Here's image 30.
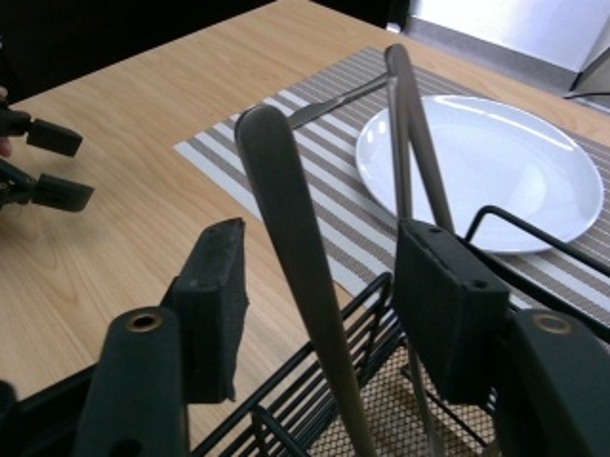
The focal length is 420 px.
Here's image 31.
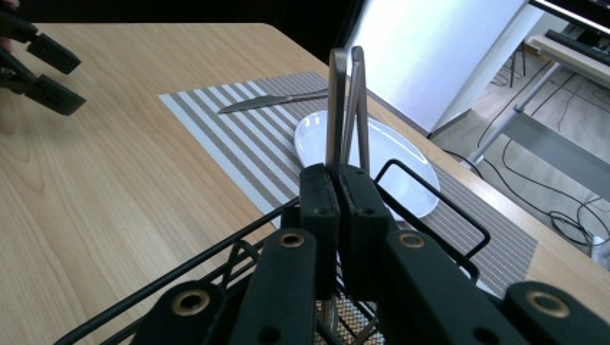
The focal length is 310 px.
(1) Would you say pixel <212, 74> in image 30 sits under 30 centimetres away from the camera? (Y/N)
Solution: N.
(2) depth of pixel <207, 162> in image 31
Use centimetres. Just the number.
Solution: 33.6
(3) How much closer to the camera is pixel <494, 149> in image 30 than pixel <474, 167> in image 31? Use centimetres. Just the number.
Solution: 134.2
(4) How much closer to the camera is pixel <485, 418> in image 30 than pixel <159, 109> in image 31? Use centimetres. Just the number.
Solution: 13.8
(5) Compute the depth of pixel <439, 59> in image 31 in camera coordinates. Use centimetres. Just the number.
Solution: 162.4
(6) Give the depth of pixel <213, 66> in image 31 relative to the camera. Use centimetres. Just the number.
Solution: 48.3
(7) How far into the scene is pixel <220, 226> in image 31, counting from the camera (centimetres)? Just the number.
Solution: 28.4
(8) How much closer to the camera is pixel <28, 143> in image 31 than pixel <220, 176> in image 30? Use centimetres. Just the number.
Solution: 9.3
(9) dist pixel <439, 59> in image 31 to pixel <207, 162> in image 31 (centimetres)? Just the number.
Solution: 162.6
